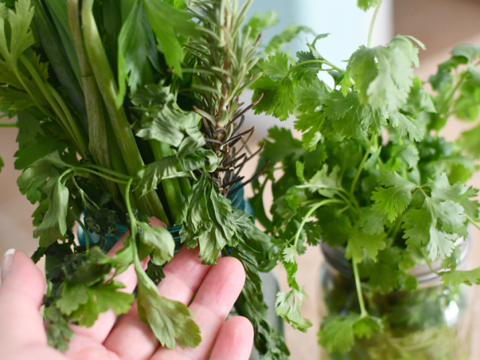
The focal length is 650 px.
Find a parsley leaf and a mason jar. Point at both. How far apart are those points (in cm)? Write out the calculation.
Parsley leaf: pixel (165, 316), depth ≈ 29.1 cm
Mason jar: pixel (401, 312), depth ≈ 37.6 cm
Difference in the image plane ≈ 13.3 cm
Depth difference = 37.6 - 29.1 = 8.5 cm
Total distance = √(difference in the image plane² + depth difference²) = √(13.3² + 8.5²) = 15.8 cm
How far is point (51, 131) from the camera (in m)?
0.328
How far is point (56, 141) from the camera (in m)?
0.328
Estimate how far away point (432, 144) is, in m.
0.374
